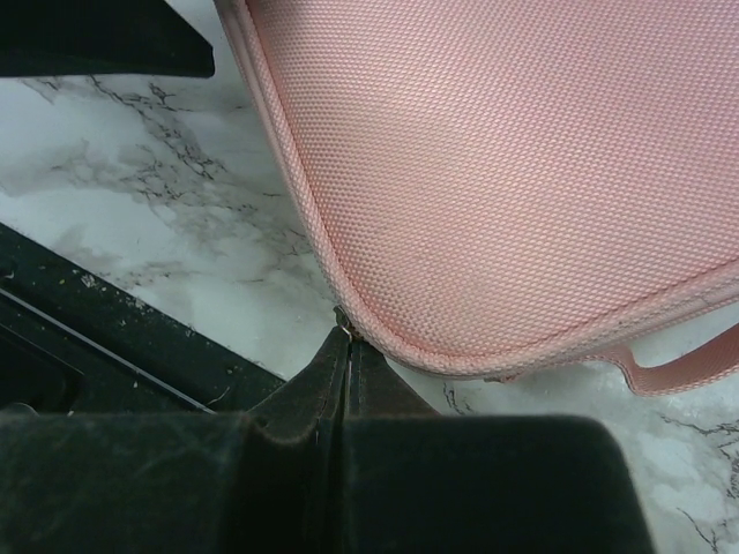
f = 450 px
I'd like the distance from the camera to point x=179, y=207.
Estimated at 9.0 in.
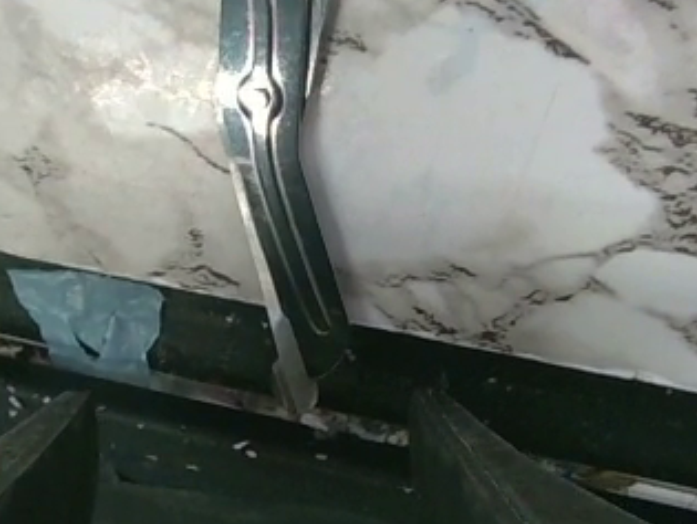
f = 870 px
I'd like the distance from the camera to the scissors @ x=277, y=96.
Estimated at 5.3 in.
